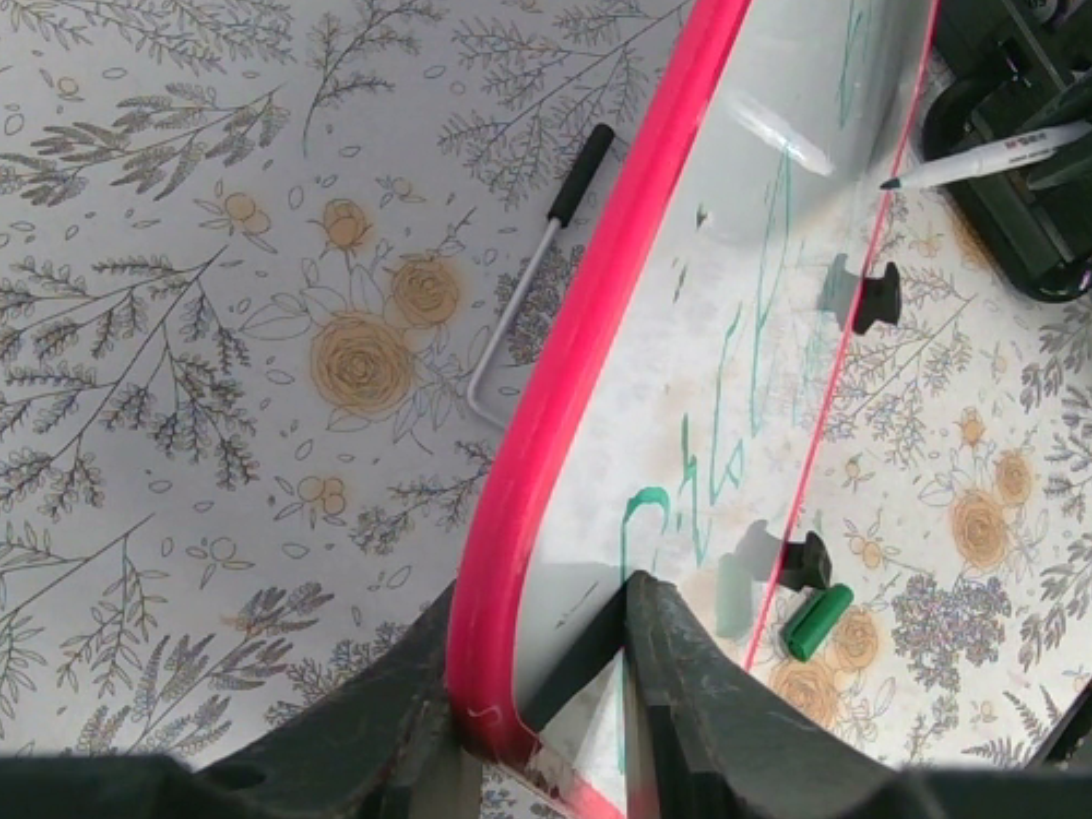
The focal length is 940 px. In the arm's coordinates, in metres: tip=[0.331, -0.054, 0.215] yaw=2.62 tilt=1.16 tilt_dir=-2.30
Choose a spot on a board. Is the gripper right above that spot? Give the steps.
Board: at (654, 457)
Spot straight below the gripper: (565, 602)
Error right in the picture ≈ 0.005 m
Error up in the picture ≈ 0.019 m
Picture right, in the arm's axes = (cos(yaw), sin(yaw)) = (cos(2.62), sin(2.62)) = (-0.867, 0.498)
Picture up, in the arm's axes = (-sin(yaw), cos(yaw)) = (-0.498, -0.867)
Move = error right × picture right + error up × picture up = 0.005 × (-0.867, 0.498) + 0.019 × (-0.498, -0.867) = (-0.014, -0.014) m
New position = tip + move = (0.331, -0.054) + (-0.014, -0.014) = (0.317, -0.068) m
Distance to move = √((-0.014)² + (-0.014)²) = 0.01980 m
Lined up (within 0.02 m)? 0.01980 < 0.02, so yes
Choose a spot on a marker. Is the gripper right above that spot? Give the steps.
Marker: at (1027, 147)
Spot straight below the gripper: (565, 602)
Error right in the picture ≈ 0.204 m
Error up in the picture ≈ 0.175 m
Picture right, in the arm's axes = (cos(yaw), sin(yaw)) = (cos(2.62), sin(2.62)) = (-0.867, 0.498)
Picture up, in the arm's axes = (-sin(yaw), cos(yaw)) = (-0.498, -0.867)
Move = error right × picture right + error up × picture up = 0.204 × (-0.867, 0.498) + 0.175 × (-0.498, -0.867) = (-0.264, -0.050) m
New position = tip + move = (0.331, -0.054) + (-0.264, -0.050) = (0.067, -0.104) m
Distance to move = √((-0.264)² + (-0.050)²) = 0.269 m
Lined up (within 0.02 m)? 0.269 ≥ 0.02, so no
